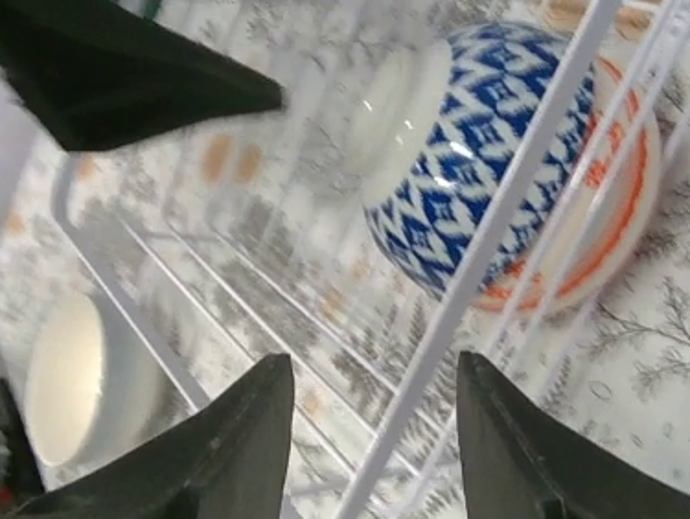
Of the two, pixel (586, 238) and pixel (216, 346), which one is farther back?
Pixel (216, 346) is the more distant one.
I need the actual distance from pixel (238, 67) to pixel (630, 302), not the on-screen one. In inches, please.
Close to 6.9 inches.
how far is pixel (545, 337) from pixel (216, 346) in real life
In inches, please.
Roughly 9.9 inches.
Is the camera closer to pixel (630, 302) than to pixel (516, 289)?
no
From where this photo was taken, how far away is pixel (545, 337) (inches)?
12.0 inches from the camera.
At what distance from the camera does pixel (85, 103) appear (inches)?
Roughly 10.4 inches from the viewpoint.
